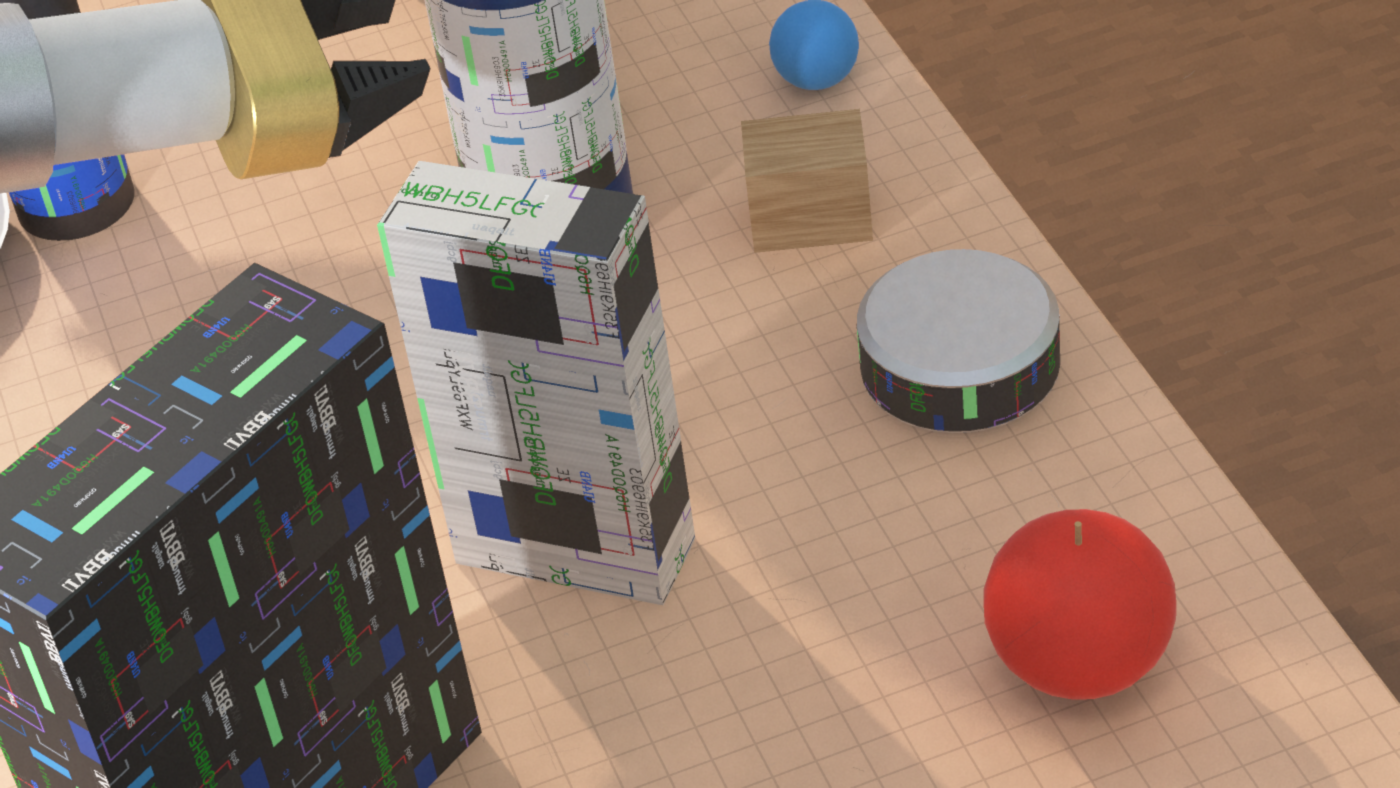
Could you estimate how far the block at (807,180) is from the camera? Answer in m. 1.28 m
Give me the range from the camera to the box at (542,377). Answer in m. 1.08 m
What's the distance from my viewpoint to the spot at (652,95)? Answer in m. 1.40 m
